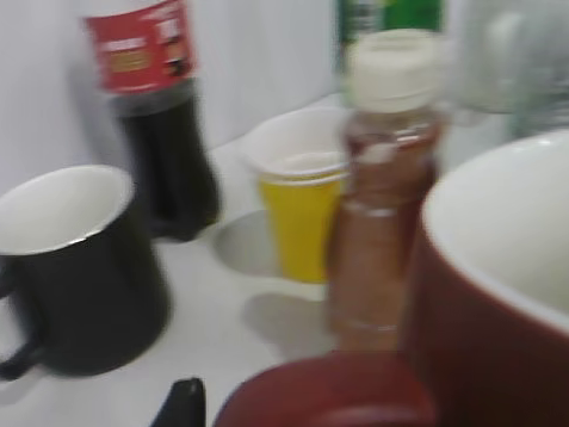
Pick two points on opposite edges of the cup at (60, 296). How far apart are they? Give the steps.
Physical span ≈ 11.2 cm
Opposite edges: (25, 184), (86, 375)
Span in the image = √((86 - 25)² + (375 - 184)²) = 201 px
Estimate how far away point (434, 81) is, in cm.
19.5
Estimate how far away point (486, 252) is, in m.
0.106
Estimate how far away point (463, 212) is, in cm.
9.9
